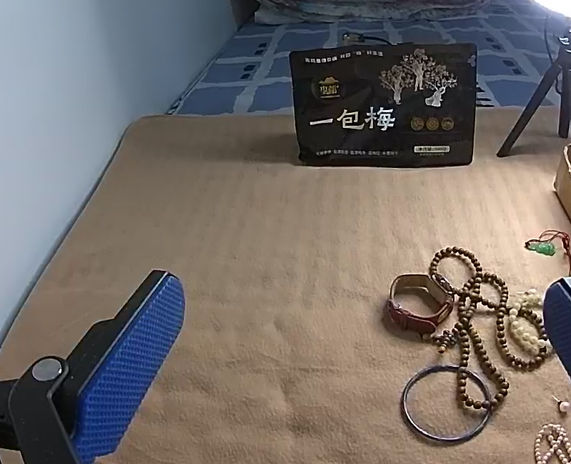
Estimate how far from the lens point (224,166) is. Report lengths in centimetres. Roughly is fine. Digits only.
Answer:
61
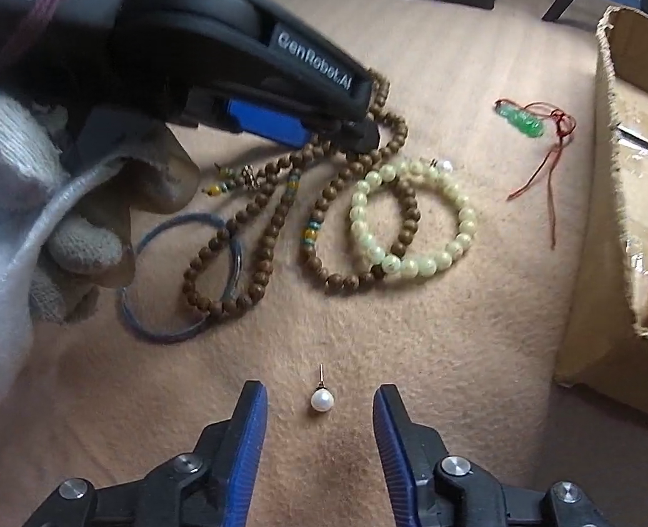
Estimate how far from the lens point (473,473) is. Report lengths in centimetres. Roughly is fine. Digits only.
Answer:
7
